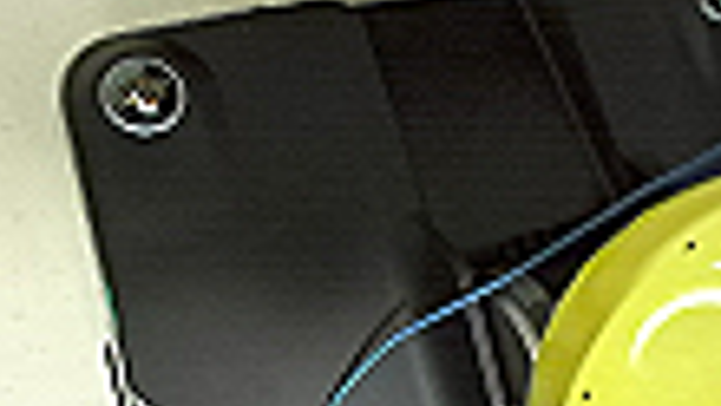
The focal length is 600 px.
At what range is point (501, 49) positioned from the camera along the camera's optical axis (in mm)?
546

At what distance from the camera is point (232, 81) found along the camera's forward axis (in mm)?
449

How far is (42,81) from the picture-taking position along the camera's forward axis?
70.2 cm

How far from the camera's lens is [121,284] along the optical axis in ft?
1.370

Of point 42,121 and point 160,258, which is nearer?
point 160,258

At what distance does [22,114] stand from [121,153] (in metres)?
0.345

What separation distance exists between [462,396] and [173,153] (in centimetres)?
26.4

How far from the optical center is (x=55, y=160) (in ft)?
2.291

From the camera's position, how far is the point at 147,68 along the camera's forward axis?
428mm

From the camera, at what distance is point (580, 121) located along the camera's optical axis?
1.749 feet

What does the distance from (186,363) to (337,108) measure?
0.208 m

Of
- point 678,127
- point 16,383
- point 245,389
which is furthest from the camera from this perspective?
point 16,383

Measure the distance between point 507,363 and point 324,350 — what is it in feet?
0.413

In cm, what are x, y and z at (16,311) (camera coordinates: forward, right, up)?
(67.7, -36.3, -11.4)

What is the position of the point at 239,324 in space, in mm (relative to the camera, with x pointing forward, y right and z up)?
(421, -82, -83)

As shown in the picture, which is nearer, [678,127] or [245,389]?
[245,389]

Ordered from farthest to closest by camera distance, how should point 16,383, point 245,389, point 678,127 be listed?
point 16,383 → point 678,127 → point 245,389

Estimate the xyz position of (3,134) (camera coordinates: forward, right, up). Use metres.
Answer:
(0.693, -0.389, 0.077)

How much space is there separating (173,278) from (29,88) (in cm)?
40.8

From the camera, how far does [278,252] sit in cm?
43.2

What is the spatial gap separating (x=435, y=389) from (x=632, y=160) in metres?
0.269

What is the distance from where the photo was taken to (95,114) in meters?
0.427

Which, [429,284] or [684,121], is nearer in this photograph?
[429,284]
